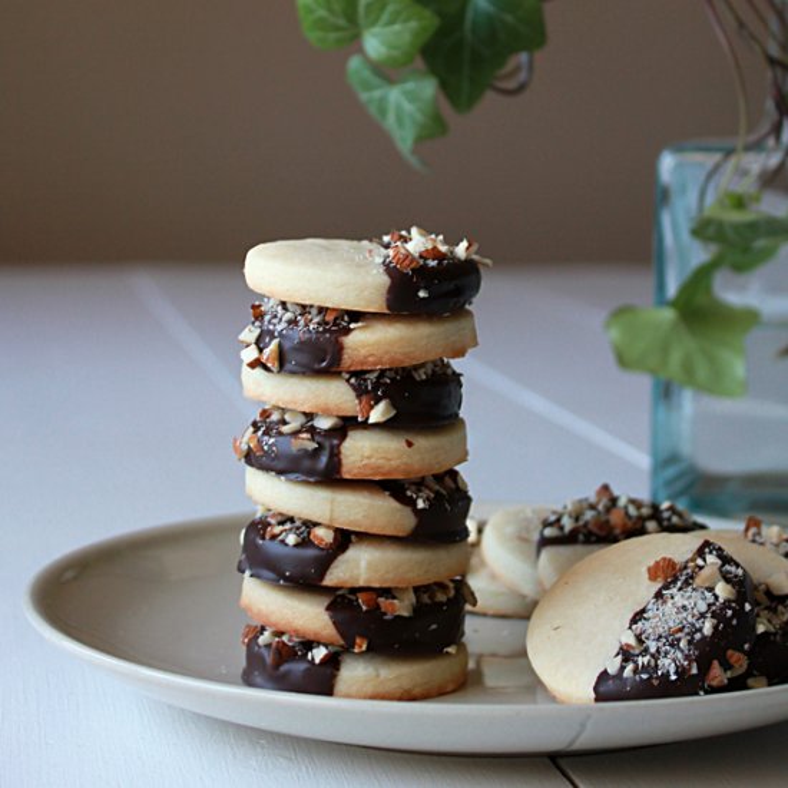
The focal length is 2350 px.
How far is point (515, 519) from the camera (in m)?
0.714
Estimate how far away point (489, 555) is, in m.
0.704
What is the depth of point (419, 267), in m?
0.599
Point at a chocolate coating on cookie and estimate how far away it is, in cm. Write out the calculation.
Location: (685, 631)
Opposite edges: (623, 699), (742, 568)
Apparent size = sqrt((742 - 623)**2 + (699 - 568)**2) = 177 px
Real size ~ 4.3 cm
Depth = focal length * real size / apparent size = 2350 * 4.3 / 177 = 57.1 cm
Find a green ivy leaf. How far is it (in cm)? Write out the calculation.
Location: (686, 337)
Opposite edges: (606, 328), (744, 344)
Apparent size = sqrt((744 - 606)**2 + (344 - 328)**2) = 139 px
Real size ~ 4.7 cm
Depth = focal length * real size / apparent size = 2350 * 4.7 / 139 = 79.5 cm
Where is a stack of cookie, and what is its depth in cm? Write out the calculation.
Location: (356, 464)
Opposite edges: (351, 697), (360, 241)
Apparent size = sqrt((360 - 351)**2 + (697 - 241)**2) = 456 px
Real size ~ 11.8 cm
Depth = focal length * real size / apparent size = 2350 * 11.8 / 456 = 60.8 cm
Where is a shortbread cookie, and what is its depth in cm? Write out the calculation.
Location: (367, 274)
Opposite edges: (244, 271), (479, 277)
Apparent size = sqrt((479 - 244)**2 + (277 - 271)**2) = 235 px
Real size ~ 6.0 cm
Depth = focal length * real size / apparent size = 2350 * 6.0 / 235 = 60.0 cm
